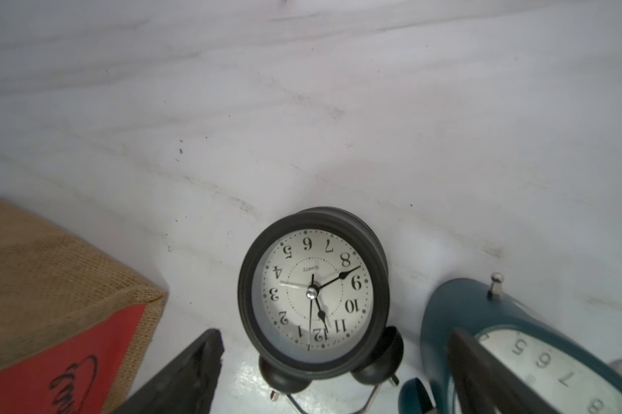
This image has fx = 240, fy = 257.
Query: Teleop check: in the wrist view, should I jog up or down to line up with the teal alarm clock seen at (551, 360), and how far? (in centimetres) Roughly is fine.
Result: 2 cm down
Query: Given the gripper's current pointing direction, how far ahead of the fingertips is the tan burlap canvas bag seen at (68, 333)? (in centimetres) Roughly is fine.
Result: 3 cm
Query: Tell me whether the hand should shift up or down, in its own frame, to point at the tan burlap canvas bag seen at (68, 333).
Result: down
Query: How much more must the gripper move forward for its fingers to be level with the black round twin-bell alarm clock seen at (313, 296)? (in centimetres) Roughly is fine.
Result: 3 cm
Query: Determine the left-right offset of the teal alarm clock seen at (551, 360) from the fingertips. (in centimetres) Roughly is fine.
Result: 10 cm right
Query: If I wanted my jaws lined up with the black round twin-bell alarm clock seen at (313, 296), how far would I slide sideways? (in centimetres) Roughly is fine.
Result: 1 cm left
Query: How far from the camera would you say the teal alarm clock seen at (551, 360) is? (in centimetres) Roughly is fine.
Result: 11 cm
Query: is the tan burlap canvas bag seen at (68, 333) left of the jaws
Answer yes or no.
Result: yes
